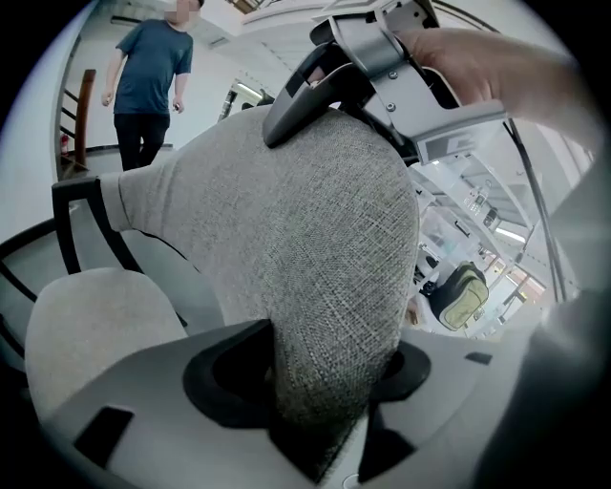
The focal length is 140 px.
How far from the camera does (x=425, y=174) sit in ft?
2.750

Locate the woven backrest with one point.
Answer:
(315, 248)

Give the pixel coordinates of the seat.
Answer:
[95, 325]

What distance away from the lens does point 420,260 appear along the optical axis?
47.43 inches

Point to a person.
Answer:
(148, 75)
